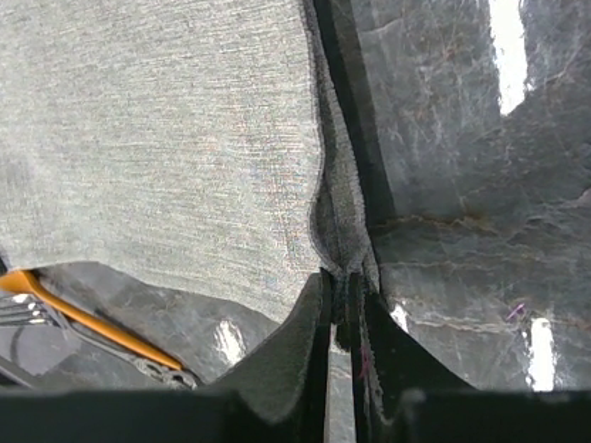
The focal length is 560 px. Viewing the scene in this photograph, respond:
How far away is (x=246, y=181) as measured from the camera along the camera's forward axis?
165 millimetres

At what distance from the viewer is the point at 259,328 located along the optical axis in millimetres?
219

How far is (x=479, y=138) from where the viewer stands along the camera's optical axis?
11.9 cm

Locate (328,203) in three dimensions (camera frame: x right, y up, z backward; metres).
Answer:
(0.009, 0.005, -0.147)

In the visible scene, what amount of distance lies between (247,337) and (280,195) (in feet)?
0.301

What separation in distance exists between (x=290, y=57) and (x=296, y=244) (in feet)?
0.176

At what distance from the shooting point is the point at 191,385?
0.935ft

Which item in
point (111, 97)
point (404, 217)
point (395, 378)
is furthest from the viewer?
point (111, 97)

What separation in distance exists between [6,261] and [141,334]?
0.078m

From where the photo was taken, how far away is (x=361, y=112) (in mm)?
137

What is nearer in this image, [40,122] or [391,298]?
[391,298]

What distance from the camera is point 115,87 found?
190 mm

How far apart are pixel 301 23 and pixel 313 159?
34 mm

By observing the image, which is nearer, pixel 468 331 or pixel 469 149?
pixel 469 149

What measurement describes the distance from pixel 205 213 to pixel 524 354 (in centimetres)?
10.8

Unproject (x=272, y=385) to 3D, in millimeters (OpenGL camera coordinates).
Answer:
(-3, -23, -79)

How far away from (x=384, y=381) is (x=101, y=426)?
5.2cm

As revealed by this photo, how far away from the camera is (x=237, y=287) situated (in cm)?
19.7

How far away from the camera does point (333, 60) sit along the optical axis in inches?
5.30

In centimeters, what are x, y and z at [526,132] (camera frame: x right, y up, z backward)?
(4.8, 1.8, -11.1)

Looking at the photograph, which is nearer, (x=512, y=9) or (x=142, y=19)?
(x=512, y=9)

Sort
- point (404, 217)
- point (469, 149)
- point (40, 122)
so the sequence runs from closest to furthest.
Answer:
point (469, 149) → point (404, 217) → point (40, 122)

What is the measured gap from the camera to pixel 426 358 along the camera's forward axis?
8.8 cm
